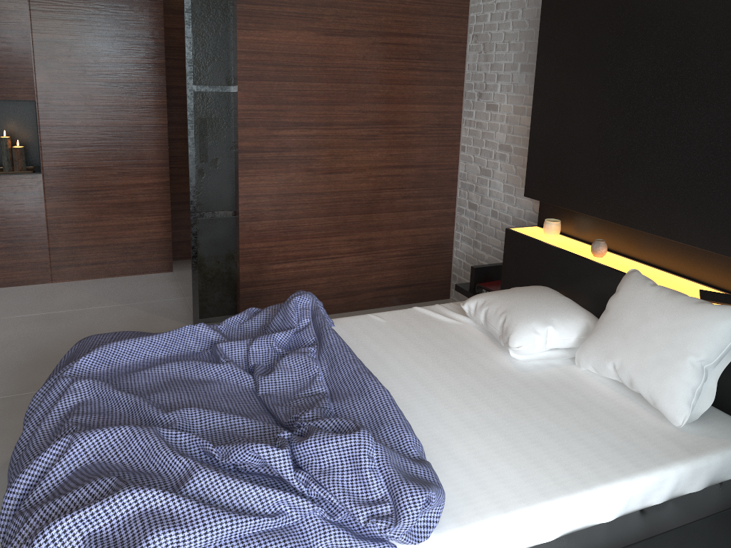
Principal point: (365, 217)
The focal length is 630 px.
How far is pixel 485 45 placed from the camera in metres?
3.95

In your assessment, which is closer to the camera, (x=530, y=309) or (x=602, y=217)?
(x=530, y=309)

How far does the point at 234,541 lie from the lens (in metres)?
1.37

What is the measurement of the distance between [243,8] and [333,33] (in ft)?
1.78

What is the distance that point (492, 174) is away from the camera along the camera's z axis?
396 centimetres

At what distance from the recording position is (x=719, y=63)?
2328 mm

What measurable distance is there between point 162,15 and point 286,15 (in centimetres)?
134

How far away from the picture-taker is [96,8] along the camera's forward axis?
428 cm

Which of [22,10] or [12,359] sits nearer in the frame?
[12,359]

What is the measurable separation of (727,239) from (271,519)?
1.90 meters

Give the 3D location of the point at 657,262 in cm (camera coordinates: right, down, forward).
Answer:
(128, 20, 277)

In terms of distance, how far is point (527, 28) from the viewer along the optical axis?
3568 millimetres

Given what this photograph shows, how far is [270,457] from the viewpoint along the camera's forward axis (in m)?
1.55

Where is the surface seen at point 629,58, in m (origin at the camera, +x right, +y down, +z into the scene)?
(1.13, -0.68, 2.70)

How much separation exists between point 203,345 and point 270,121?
5.42 feet

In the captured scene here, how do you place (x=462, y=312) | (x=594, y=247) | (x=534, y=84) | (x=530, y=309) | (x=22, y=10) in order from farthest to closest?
(x=22, y=10) > (x=534, y=84) > (x=462, y=312) > (x=594, y=247) > (x=530, y=309)

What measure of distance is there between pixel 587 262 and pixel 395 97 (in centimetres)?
171

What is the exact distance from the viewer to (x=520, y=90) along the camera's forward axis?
3.66 meters

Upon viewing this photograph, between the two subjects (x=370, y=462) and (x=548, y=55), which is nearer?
(x=370, y=462)

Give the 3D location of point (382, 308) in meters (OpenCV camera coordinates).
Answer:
(0.11, 0.62, 4.28)

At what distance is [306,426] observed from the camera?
67.3 inches

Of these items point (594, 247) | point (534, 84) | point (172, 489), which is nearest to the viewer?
point (172, 489)

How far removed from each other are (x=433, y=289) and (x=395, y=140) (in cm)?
111
